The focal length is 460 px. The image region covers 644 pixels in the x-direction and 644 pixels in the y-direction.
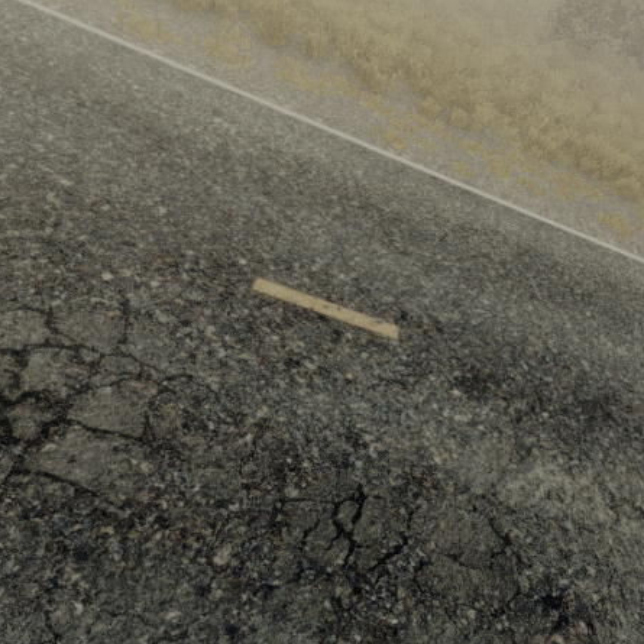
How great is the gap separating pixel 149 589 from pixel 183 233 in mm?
3184

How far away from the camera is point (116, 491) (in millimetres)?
3178

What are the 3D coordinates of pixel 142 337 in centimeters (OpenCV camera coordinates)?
(-144, 15, 394)

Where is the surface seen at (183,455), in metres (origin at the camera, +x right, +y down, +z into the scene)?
(-1.00, 0.98, 3.42)

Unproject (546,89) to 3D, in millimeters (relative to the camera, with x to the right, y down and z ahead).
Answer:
(5459, -5597, 11193)

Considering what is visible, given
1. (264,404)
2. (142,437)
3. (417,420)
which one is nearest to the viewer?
(142,437)

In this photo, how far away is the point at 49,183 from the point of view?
4.76m

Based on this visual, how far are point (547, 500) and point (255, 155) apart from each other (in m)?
5.11

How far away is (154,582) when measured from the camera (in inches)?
114

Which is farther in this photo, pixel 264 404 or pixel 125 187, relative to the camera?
pixel 125 187

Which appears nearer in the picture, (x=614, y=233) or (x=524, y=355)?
(x=524, y=355)

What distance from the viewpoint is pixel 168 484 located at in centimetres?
328

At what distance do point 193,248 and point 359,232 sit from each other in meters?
1.96

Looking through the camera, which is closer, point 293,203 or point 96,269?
point 96,269

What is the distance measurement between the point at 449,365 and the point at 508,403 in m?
0.71

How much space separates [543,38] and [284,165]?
12933mm

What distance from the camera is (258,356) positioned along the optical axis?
410 cm

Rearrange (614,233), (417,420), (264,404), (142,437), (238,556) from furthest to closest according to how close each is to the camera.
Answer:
(614,233), (417,420), (264,404), (142,437), (238,556)

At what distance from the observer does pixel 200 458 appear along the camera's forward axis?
344 centimetres

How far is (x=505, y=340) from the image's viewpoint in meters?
5.09

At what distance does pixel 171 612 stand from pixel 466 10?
53.6 feet

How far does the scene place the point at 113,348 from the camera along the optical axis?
3.82 m

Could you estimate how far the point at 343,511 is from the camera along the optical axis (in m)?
3.43
